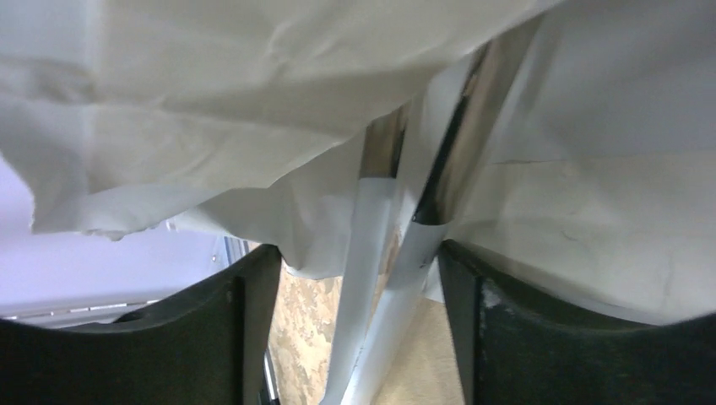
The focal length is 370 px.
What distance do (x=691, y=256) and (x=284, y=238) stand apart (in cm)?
12.1

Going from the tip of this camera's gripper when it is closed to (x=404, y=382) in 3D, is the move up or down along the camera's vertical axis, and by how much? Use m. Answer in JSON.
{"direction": "down", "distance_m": 0.070}

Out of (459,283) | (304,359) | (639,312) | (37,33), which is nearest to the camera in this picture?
(37,33)

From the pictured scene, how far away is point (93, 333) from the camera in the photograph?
0.149 ft

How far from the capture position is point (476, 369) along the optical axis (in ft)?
0.328

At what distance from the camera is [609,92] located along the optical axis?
0.099 meters

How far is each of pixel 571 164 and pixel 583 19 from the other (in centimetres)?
4.0

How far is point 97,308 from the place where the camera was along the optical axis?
1.829ft

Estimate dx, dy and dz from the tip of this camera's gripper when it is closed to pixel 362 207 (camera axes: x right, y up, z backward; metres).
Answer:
(0.001, 0.016, 0.022)

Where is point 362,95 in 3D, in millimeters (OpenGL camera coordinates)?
(0, 26, -84)

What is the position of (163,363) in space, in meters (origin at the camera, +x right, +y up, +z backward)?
(-0.034, -0.026, -0.060)

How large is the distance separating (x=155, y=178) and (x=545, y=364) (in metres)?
0.095

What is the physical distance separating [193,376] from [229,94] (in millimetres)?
59

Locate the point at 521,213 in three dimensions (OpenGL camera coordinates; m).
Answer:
(0.053, -0.002, -0.122)

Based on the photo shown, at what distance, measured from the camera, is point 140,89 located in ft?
0.252

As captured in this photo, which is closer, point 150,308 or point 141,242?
point 150,308

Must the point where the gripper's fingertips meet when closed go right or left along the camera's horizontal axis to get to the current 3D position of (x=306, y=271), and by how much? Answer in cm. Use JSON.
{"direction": "left", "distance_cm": 2.3}

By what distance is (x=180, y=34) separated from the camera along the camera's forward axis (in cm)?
7.1

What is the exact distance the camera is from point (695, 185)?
8.4 centimetres

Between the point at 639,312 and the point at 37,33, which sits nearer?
the point at 37,33

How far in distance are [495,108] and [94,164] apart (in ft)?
0.341

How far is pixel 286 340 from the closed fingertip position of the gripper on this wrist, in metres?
0.207

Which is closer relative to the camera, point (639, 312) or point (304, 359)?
point (639, 312)

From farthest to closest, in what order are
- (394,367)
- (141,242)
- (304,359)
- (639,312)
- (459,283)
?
1. (141,242)
2. (304,359)
3. (394,367)
4. (459,283)
5. (639,312)

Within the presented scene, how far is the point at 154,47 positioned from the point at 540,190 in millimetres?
111

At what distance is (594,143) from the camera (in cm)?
10.2

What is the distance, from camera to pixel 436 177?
11.2 centimetres
